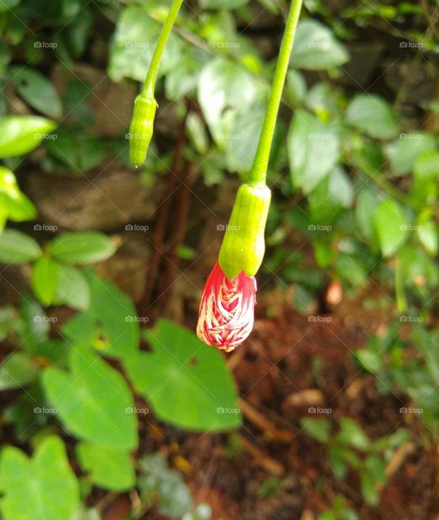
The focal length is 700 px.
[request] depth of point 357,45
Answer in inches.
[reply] ~25.2 in
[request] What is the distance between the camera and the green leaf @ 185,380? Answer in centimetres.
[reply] ~61.1 cm
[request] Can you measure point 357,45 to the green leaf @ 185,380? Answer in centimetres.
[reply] ~34.1 cm
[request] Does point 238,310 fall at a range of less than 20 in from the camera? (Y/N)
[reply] Y
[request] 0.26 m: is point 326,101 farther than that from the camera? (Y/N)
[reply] Y
